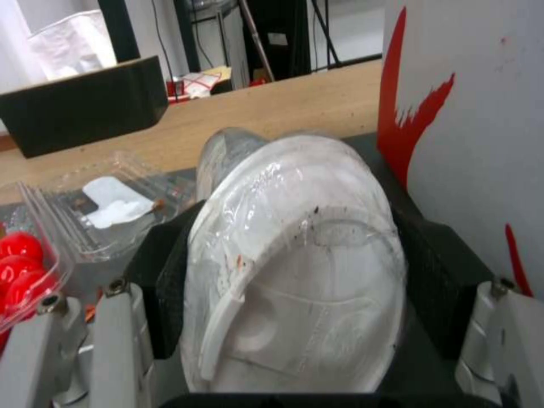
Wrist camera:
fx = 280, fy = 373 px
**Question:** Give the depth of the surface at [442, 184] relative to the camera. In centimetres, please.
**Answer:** 15.7 centimetres.

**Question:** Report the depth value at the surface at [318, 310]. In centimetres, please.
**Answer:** 8.9 centimetres.

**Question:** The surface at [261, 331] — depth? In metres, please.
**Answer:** 0.090 metres.

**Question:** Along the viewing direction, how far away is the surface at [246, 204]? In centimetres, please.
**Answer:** 9.4 centimetres.

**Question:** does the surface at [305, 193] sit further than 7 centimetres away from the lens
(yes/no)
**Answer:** Yes.

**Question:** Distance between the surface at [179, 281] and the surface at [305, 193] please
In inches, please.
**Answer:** 2.0 inches.

